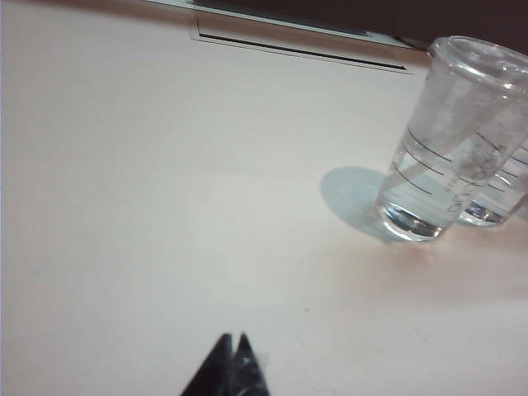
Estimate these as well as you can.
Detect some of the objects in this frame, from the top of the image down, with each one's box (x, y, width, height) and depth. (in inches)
1. clear plastic cup: [375, 36, 153, 206]; 8.8 in
2. clear plastic cup: [460, 141, 68, 86]; 13.1 in

